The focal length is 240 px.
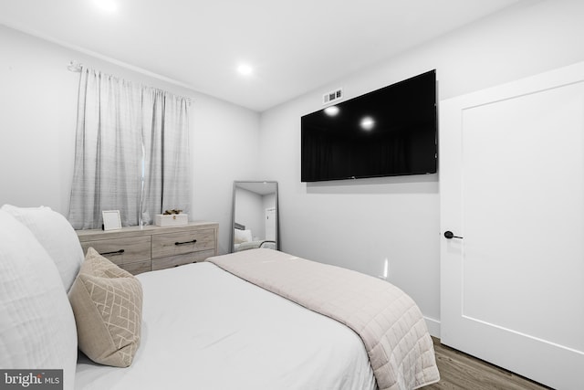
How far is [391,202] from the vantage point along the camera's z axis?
8.05ft

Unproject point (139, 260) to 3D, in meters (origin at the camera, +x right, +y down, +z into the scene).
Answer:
(-1.56, 0.67, 2.46)

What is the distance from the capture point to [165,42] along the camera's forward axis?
2.26m

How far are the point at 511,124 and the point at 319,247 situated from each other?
2.21 metres

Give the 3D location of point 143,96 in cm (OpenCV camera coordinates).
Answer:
(-175, -117, 285)

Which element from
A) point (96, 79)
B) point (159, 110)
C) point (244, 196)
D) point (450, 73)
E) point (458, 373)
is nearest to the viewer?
point (458, 373)

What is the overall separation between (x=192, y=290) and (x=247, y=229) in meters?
2.24

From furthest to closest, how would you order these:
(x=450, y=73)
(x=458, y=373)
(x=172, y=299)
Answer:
(x=450, y=73)
(x=458, y=373)
(x=172, y=299)

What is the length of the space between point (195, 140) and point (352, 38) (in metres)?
2.28

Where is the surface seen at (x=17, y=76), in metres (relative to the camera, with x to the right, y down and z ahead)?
(-2.46, -1.06, 2.16)

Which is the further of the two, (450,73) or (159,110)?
(159,110)

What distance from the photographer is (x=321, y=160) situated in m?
3.07

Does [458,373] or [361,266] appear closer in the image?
[458,373]

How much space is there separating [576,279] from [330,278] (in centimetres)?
152

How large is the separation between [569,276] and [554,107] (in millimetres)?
1093

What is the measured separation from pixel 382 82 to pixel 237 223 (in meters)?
2.64

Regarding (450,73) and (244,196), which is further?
(244,196)

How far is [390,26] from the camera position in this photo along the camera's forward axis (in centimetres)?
203

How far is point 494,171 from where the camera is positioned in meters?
1.82

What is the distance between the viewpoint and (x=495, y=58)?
187cm

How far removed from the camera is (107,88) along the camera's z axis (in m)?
2.57

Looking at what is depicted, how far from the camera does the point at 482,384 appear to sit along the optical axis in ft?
5.25

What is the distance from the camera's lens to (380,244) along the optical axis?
100 inches
